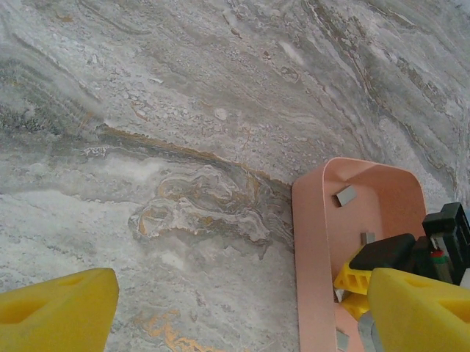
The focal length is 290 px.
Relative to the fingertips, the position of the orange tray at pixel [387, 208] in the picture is higher.
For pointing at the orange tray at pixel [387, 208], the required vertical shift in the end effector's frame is down.
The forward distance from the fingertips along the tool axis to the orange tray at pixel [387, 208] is 183 mm.
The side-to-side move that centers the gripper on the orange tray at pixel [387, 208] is 149 mm right.
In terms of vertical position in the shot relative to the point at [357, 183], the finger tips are further down.
